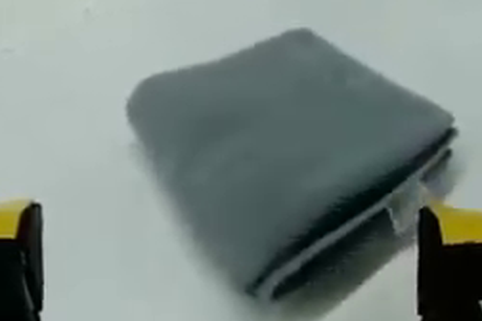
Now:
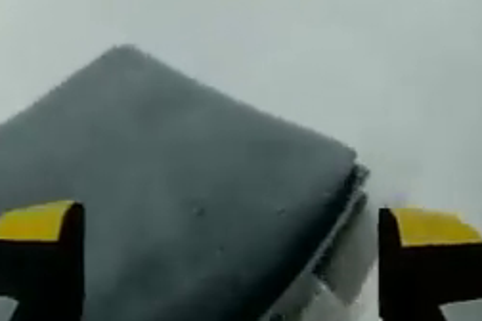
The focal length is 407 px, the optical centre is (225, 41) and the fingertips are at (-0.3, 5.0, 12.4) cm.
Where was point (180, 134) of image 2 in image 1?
[347, 89]
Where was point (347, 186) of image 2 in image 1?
[442, 139]
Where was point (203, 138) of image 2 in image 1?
[357, 96]
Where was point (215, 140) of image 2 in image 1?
[364, 98]
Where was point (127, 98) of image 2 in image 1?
[309, 62]
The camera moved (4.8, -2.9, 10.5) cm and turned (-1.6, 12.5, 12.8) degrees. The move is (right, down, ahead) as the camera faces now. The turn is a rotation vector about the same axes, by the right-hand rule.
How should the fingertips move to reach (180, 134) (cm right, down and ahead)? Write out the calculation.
In image 1: (347, 89)
Lens distortion: too large to triangulate
Estimated depth ≈ 17.7 cm
Right of the camera = (x - centre x) · depth / focal length = (180 - 225) · 17.7 / 407 = -2.0 cm
Down from the camera = (y - centre y) · depth / focal length = (134 - 41) · 17.7 / 407 = 4.0 cm
Offset = (right, down, depth) - fingertips = (-2.0, 4.0, 17.7) - (-0.3, 5.0, 12.4) = (-1.7, -1.0, 5.3) cm
Between the fingers? no
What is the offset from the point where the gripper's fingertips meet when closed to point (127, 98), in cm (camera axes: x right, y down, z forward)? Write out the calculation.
In image 1: (309, 62)
Lens distortion: small
With the camera's turn undone = (309, 62) rotated by (1.6, -12.5, -12.8) degrees = (221, 41)
Shift in x = 221 - 127 = 94 px
Pixels from centre = 221 - 225 = -4 px
Depth = (focal length · move right - pixels from centre · move ahead) / shift = (407 · 4.8 - (-4) · 10.5) / 94 = (1953.6 - (-42)) / 94 = 1995.6 / 94 = 21.2 cm
Right of the camera ≈ -5.3 cm
Down from the camera ≈ 3.0 cm
Offset = (right, down, depth) - fingertips = (-5.3, 3.0, 21.2) - (-0.3, 5.0, 12.4) = (-5.0, -2.0, 8.8) cm
Between the fingers? no
